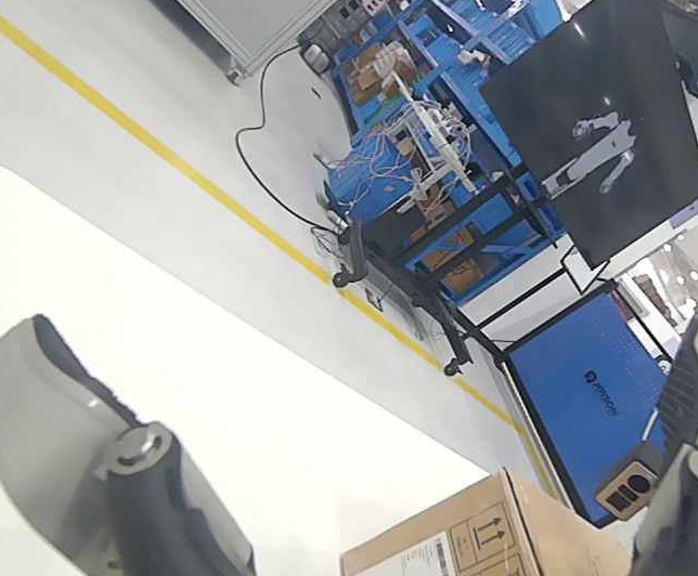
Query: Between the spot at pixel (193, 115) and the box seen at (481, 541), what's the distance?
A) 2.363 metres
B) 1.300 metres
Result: A
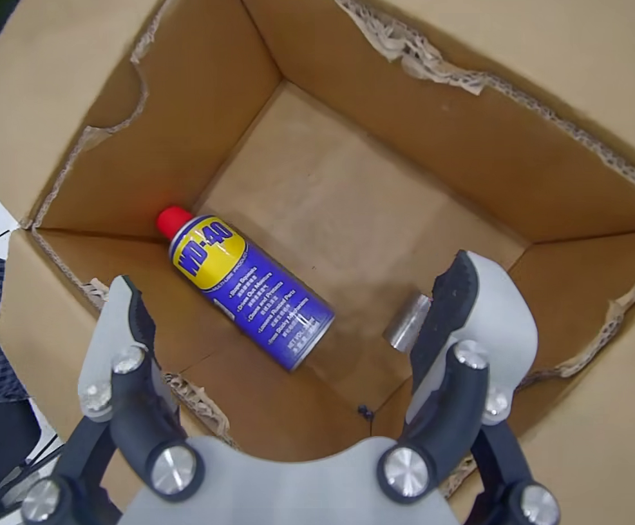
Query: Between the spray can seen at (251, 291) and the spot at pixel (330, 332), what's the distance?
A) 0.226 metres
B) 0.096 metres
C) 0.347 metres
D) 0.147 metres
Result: B
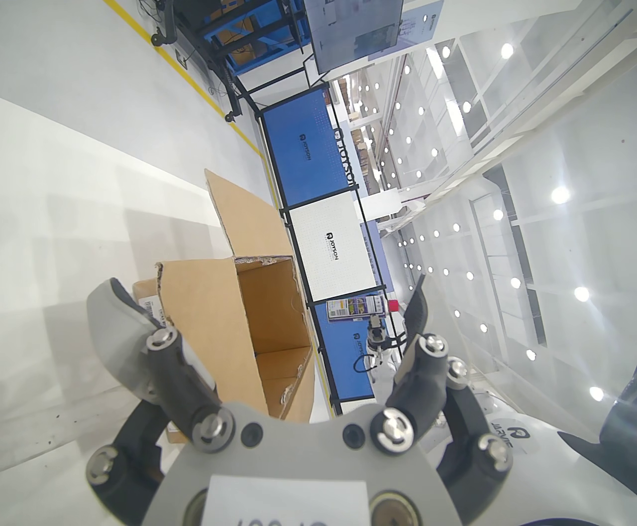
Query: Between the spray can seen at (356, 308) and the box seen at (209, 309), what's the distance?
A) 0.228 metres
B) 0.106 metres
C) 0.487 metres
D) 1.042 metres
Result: C
